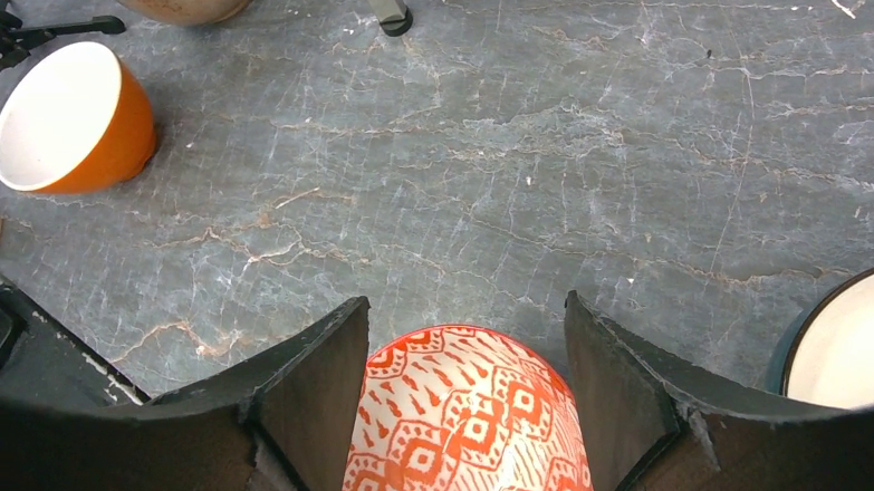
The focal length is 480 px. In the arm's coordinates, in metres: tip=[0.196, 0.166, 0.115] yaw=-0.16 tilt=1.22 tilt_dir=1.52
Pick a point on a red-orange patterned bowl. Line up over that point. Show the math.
Red-orange patterned bowl: at (468, 449)
Going straight down, the gripper lands at: (504, 332)
Offset right in the image ≈ -0.030 m
Offset up in the image ≈ -0.048 m
Image right, in the arm's axes = (cos(yaw), sin(yaw)) = (cos(-0.16), sin(-0.16)) = (0.987, -0.159)
Image up, in the arm's axes = (-sin(yaw), cos(yaw)) = (0.159, 0.987)
Move = offset right × image right + offset up × image up = -0.030 × (0.987, -0.159) + (-0.048) × (0.159, 0.987) = (-0.037, -0.043) m
New position = tip + move = (0.196, 0.166) + (-0.037, -0.043) = (0.159, 0.123) m
Distance to move = √((-0.037)² + (-0.043)²) = 0.057 m
Lined up before the move (within 0.02 m)? 0.057 ≥ 0.02, so no
